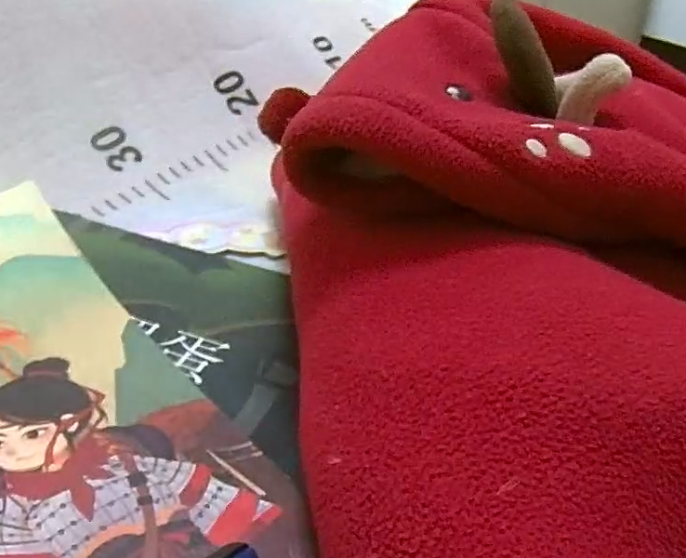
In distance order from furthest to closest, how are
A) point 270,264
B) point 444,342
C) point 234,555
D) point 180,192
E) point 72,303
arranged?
point 180,192
point 270,264
point 72,303
point 444,342
point 234,555

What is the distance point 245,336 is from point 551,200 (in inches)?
4.85

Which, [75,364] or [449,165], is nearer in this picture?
[449,165]

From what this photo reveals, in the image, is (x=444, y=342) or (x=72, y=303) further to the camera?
(x=72, y=303)

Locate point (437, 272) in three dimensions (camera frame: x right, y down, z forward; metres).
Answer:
(0.025, -0.002, 0.187)

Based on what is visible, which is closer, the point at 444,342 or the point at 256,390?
the point at 444,342

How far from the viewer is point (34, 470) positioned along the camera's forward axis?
0.581ft

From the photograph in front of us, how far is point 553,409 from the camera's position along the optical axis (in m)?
0.136

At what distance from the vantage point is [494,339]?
0.512 ft

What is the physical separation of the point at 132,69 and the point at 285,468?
30.6 centimetres

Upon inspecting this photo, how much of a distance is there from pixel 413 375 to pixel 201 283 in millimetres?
158

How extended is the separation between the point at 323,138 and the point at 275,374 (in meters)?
0.085

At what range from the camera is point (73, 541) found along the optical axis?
15.8 cm

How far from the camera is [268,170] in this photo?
42.9 centimetres

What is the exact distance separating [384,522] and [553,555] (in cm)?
3.4

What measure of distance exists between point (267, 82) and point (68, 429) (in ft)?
1.089

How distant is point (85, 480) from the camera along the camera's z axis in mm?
177

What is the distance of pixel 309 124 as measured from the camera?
19.9 cm

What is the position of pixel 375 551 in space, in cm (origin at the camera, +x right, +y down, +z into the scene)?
(0.5, 5.1, 12.6)

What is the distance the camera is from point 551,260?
181mm

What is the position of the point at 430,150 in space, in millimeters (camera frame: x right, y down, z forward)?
(23, -36, 190)

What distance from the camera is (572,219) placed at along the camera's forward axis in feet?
0.637

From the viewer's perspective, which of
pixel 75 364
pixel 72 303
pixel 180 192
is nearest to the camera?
pixel 75 364
